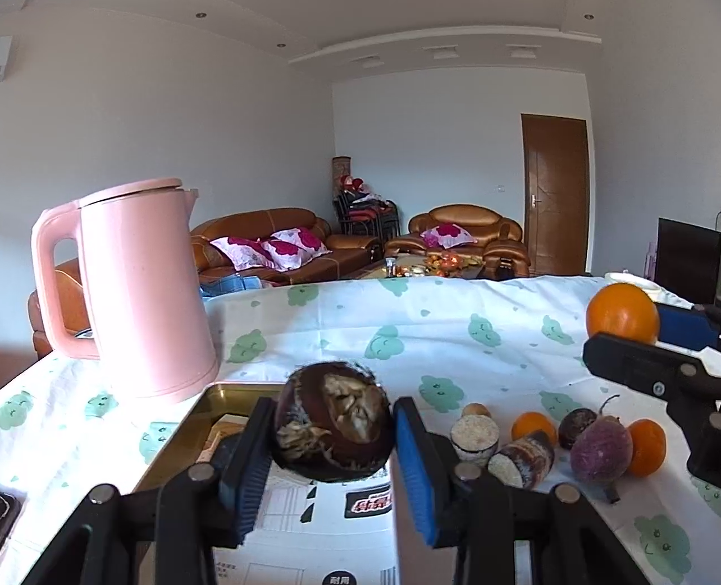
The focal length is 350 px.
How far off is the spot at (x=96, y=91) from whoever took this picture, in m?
Approximately 1.639 m.
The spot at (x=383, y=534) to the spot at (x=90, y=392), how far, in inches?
Just about 14.3 in.
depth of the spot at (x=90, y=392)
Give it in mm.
That's 302 mm.
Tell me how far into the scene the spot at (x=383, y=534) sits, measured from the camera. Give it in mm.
Roughly 168 mm from the viewpoint.
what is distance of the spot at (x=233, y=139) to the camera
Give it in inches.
The spot at (x=233, y=139) sits about 118.5 in away.
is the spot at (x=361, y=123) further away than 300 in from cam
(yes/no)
No
